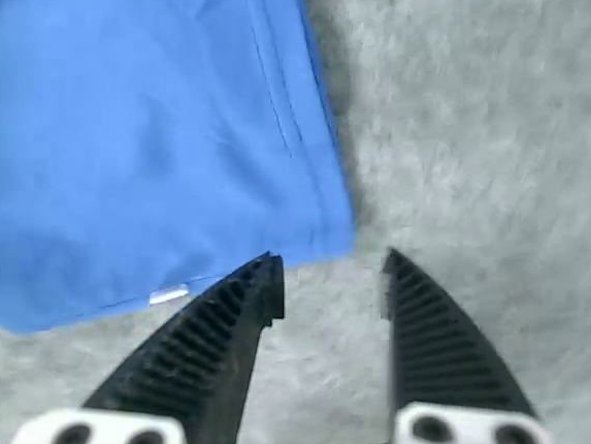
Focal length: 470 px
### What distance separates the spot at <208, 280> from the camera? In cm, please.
20.5

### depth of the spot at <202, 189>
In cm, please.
19.0

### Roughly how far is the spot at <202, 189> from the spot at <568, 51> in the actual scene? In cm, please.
15.0

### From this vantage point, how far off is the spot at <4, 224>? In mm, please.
198

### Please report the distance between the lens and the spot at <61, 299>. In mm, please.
210

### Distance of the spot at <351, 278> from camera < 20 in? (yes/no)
yes

